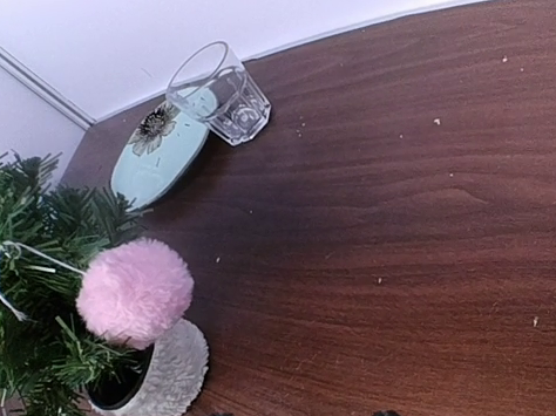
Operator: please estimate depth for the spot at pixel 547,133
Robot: Depth: 232 millimetres.
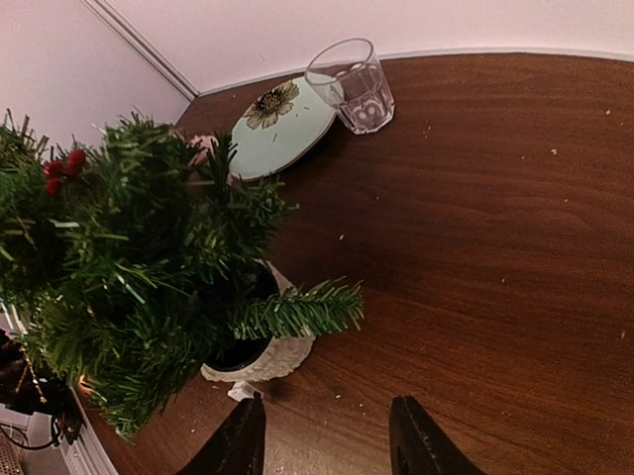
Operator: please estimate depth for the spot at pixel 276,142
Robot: Depth: 451 millimetres.
